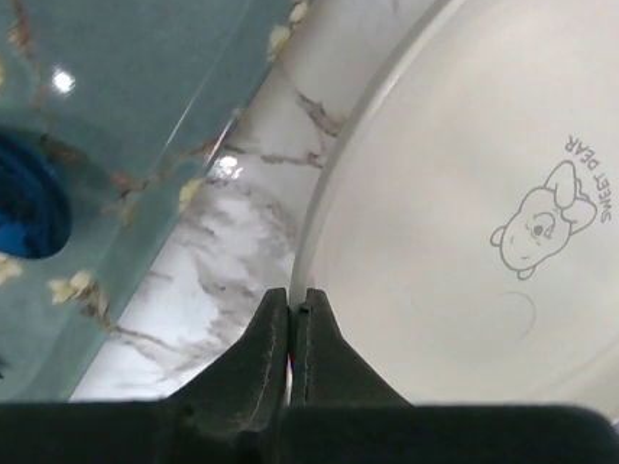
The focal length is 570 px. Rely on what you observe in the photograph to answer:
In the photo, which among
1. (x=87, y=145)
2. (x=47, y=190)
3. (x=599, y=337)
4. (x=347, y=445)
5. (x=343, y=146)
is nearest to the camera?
(x=347, y=445)

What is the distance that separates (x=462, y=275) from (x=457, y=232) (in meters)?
0.016

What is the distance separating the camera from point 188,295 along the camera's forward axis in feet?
0.699

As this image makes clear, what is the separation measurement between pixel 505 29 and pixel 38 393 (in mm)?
200

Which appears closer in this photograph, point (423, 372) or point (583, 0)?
point (583, 0)

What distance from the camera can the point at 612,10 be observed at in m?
0.139

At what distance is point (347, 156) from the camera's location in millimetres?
123

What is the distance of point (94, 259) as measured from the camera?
7.62 inches

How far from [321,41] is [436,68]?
57 mm

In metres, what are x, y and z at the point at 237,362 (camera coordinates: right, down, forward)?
(-0.012, 0.022, 0.095)

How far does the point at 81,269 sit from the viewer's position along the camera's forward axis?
0.194m

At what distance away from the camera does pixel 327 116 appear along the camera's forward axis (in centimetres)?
18.9

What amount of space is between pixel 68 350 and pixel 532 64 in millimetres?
177

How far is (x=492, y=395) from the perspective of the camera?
19.8cm

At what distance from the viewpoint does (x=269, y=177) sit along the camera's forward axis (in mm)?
196

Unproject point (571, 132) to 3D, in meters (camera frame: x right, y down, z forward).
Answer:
(0.075, -0.028, 0.159)

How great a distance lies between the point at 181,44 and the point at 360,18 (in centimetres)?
5.6

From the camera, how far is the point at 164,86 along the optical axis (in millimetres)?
170

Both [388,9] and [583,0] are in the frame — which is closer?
[583,0]

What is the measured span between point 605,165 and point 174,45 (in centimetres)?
13.4

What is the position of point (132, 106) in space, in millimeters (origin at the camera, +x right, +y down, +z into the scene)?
(-53, -38, 171)

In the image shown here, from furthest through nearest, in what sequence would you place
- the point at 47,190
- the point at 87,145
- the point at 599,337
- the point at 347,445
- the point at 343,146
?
the point at 599,337 → the point at 87,145 → the point at 47,190 → the point at 343,146 → the point at 347,445

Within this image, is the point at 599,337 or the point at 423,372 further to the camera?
the point at 599,337
